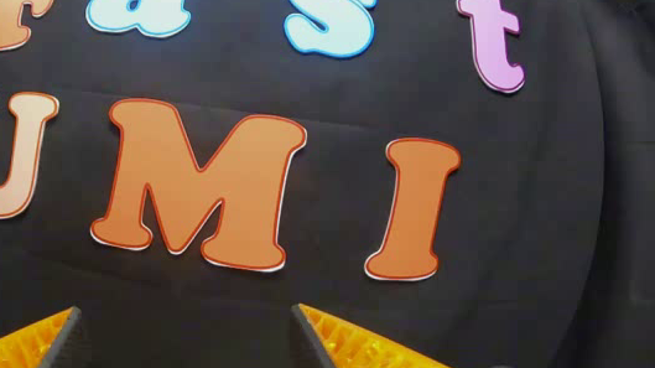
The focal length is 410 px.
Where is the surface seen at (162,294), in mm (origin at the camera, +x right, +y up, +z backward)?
(-277, -231, -654)

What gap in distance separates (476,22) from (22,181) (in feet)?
3.35

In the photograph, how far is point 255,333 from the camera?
0.68m

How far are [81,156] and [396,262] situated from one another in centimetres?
61.9

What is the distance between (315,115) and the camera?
2.319ft

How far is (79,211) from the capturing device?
63.2cm

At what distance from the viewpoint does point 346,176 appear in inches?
28.07

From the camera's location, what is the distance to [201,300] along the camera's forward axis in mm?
665

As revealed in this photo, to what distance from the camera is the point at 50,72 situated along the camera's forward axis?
62.9 cm

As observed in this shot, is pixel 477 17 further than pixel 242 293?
Yes

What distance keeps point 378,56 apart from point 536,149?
16.46 inches

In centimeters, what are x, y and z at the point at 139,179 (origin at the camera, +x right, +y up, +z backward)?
(-32.1, 0.6, -64.5)

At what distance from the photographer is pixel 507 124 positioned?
0.79 meters

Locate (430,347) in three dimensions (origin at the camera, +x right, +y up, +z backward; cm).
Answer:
(23.2, -37.0, -74.6)

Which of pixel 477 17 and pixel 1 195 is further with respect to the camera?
pixel 477 17

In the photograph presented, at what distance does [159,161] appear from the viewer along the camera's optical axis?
2.138 feet

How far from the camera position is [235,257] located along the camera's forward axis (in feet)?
2.20

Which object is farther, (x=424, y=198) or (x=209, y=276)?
(x=424, y=198)

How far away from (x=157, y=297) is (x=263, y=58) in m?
0.53

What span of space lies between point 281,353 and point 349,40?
2.209 ft

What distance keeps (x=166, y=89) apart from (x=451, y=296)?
70.5 centimetres
